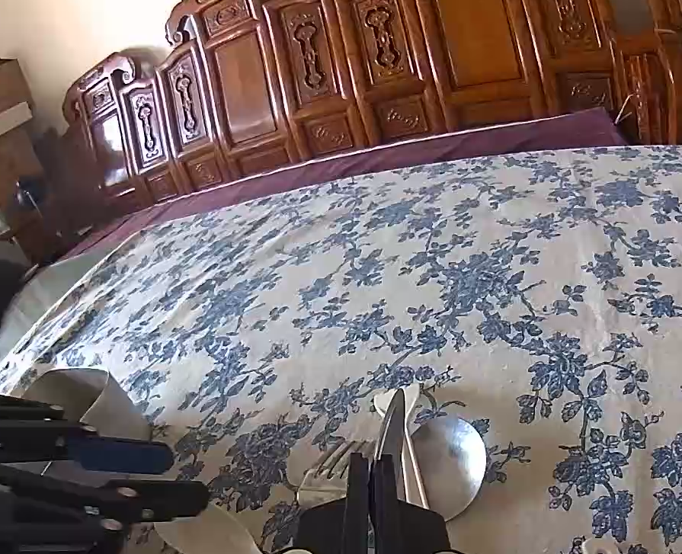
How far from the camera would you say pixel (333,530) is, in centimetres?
Its depth is about 8.4 centimetres.
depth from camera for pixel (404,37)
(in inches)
Pixel (404,37) sits about 44.7 inches away.
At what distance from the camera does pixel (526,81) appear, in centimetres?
I'd estimate 103.9 centimetres.
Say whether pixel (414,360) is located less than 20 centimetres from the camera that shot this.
no
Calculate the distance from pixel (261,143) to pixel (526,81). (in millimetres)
About 799 millimetres, straight-line.
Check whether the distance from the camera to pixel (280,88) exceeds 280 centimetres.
no
